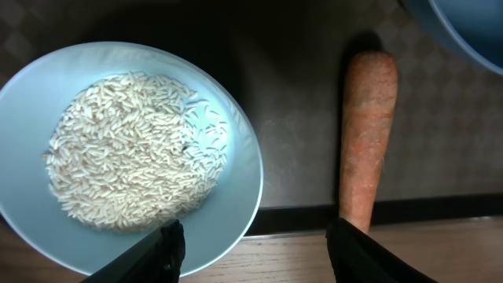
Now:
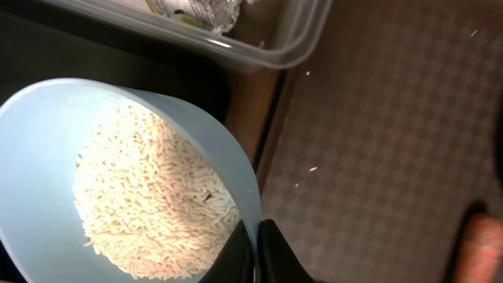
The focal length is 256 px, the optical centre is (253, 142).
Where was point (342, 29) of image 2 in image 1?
out of view
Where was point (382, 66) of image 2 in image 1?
out of view
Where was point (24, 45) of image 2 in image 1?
out of view
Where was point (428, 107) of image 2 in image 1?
out of view
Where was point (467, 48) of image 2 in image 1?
out of view
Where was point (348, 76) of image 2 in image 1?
out of view
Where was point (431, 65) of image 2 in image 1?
out of view
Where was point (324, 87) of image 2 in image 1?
out of view
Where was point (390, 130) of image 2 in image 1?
out of view
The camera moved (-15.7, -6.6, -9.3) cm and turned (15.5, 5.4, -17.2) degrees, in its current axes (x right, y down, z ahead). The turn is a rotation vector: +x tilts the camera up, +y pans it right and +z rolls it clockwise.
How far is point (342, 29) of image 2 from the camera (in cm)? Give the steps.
In image 1: out of view, so can't triangulate
Depth ≈ 22.3 cm
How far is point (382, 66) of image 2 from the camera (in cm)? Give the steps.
In image 1: out of view, so can't triangulate
Depth ≈ 23.1 cm
